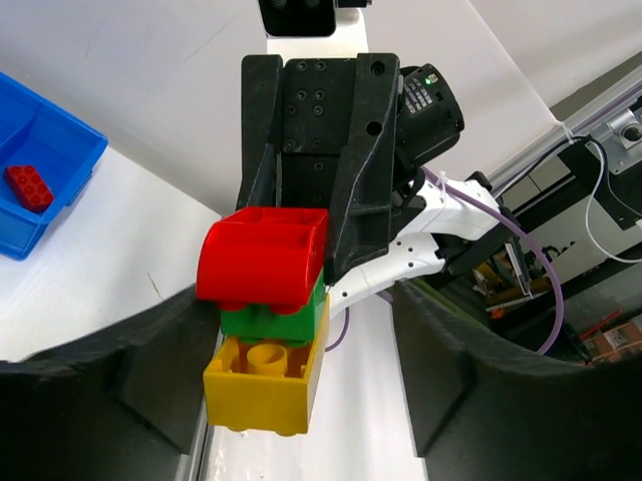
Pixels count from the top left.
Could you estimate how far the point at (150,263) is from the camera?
around 59.5 centimetres
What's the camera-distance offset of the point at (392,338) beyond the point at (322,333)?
around 80.8 centimetres
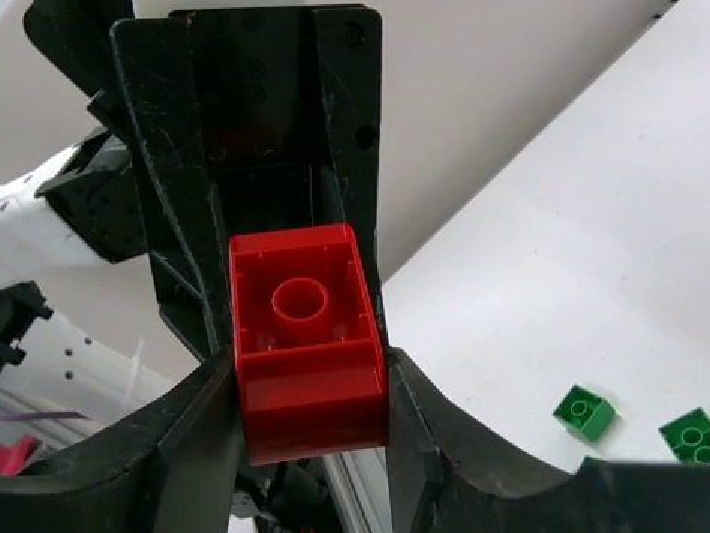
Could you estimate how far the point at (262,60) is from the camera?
around 19.7 centimetres
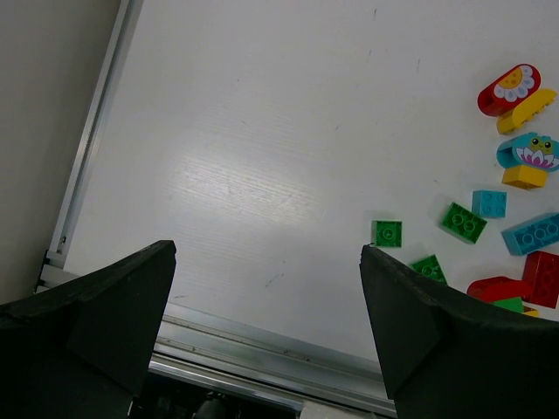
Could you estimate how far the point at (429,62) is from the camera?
around 43.9 centimetres
